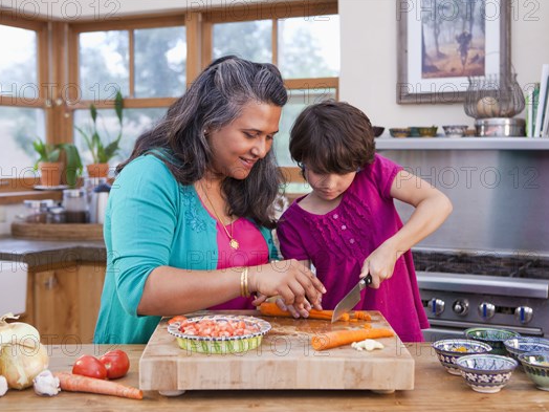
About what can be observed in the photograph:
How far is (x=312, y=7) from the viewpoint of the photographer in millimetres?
4001

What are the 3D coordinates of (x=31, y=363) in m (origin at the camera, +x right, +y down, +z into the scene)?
(-0.49, 0.31, 1.51)

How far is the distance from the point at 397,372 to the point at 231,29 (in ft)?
10.3

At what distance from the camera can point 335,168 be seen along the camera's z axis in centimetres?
201

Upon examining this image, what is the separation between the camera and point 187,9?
417 cm

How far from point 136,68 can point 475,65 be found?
6.51 ft

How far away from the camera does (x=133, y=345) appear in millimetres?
1817

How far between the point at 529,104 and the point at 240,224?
6.15 feet

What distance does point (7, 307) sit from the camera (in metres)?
3.16

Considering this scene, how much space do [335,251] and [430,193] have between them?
0.32 meters

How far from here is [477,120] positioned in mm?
3395

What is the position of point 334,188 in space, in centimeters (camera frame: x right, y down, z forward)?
(17, -5, 208)

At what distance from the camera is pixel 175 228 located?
181 cm

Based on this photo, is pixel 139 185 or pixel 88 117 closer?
pixel 139 185

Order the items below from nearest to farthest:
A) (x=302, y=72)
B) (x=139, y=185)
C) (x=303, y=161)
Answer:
1. (x=139, y=185)
2. (x=303, y=161)
3. (x=302, y=72)

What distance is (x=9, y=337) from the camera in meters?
1.54

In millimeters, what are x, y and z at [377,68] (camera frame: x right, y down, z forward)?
(518, -689, 3759)

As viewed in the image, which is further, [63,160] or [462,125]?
[63,160]

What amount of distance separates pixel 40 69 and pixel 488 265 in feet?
9.29

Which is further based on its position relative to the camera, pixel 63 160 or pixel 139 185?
pixel 63 160

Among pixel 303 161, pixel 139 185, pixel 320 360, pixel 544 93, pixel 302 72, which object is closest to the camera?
pixel 320 360

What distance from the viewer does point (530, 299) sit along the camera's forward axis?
288cm

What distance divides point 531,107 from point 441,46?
0.56m
